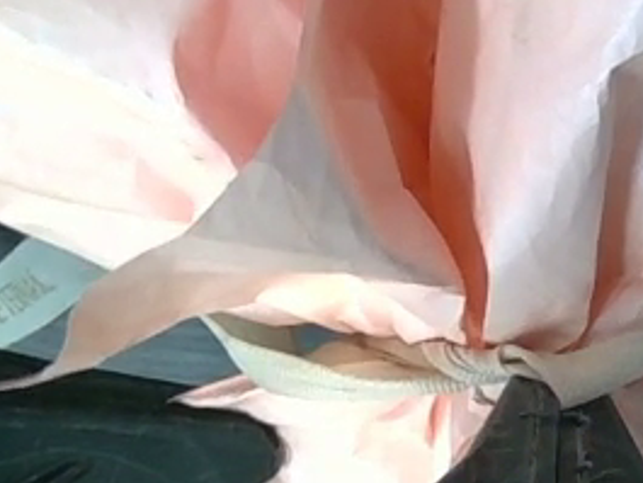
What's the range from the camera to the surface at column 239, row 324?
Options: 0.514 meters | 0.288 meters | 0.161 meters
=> 0.161 meters
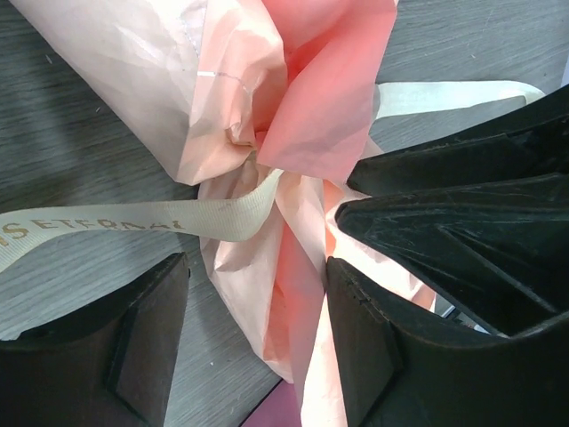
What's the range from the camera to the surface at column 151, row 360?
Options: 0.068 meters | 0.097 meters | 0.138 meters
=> 0.097 meters
